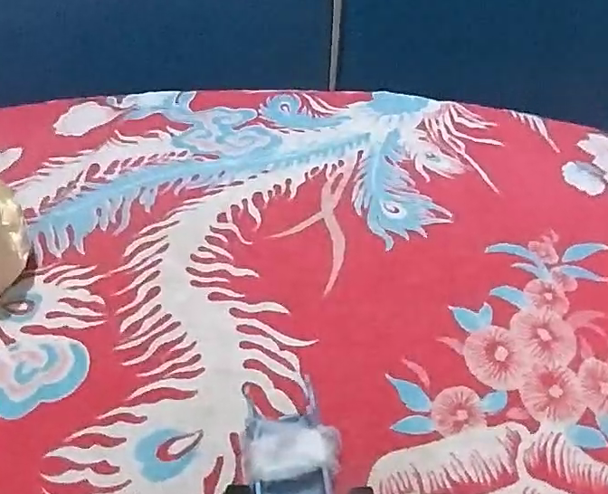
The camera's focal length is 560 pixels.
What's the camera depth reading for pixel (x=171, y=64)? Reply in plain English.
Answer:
I'd say 49.0 cm.
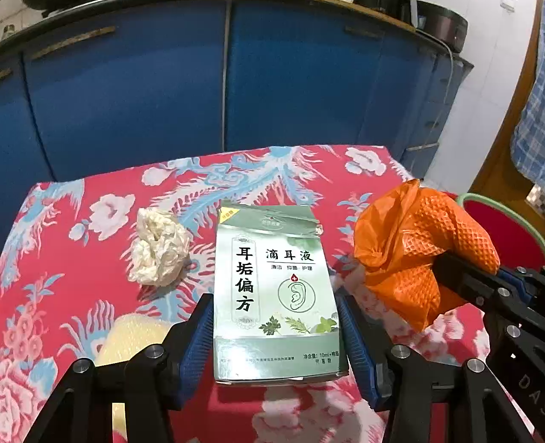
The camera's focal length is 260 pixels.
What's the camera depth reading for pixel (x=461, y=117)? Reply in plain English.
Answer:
I'd say 104.0 cm.
